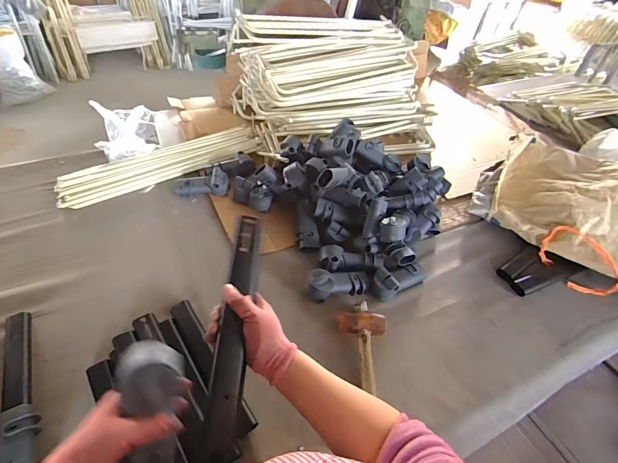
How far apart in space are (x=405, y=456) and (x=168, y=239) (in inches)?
32.14

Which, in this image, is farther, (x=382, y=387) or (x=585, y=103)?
(x=585, y=103)

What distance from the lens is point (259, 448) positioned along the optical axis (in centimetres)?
66.4

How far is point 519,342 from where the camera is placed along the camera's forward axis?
907 mm

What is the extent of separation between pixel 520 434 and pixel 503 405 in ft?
3.103

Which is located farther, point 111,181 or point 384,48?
point 384,48

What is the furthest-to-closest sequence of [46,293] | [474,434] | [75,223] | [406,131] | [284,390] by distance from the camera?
[406,131]
[75,223]
[46,293]
[474,434]
[284,390]

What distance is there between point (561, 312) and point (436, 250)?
0.340 metres

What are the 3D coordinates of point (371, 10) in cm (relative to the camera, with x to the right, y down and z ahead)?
(32.9, -117.8, 192.7)

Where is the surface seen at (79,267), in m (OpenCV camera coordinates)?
(-0.610, 0.096, 0.915)

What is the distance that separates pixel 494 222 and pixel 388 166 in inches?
14.77

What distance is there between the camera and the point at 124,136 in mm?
1137

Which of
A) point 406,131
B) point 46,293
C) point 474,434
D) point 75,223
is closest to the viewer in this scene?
point 474,434

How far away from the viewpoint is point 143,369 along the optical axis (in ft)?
1.243

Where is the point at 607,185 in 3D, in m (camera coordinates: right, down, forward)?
(0.935, -0.144, 1.185)

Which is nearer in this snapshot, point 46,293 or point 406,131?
point 46,293

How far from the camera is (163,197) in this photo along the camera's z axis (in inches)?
43.48

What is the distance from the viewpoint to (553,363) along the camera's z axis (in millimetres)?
917

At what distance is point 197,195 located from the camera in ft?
3.607

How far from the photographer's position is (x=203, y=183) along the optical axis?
109.9 centimetres

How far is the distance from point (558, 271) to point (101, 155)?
149.6 cm

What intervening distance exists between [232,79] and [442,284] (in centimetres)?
119.9

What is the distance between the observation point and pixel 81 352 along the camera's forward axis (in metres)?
0.754
